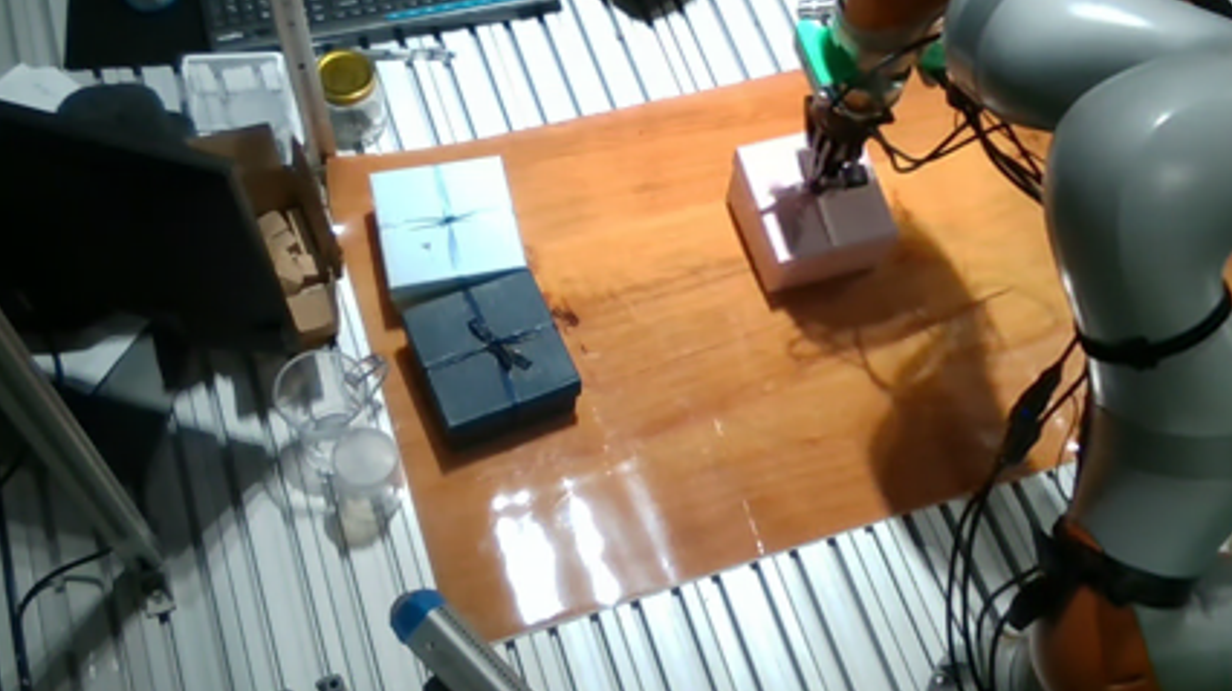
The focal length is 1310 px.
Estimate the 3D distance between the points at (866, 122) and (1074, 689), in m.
0.617
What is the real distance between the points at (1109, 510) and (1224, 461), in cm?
8.9
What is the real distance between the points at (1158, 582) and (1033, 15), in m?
0.419
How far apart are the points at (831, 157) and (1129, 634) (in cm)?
64.3
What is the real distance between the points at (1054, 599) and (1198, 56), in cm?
40.2
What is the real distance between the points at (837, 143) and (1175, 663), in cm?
65.8
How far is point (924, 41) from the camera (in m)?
1.220
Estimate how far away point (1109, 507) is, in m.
0.949
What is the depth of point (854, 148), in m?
1.375
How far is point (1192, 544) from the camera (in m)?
0.925
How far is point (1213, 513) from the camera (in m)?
0.917
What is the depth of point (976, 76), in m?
1.012
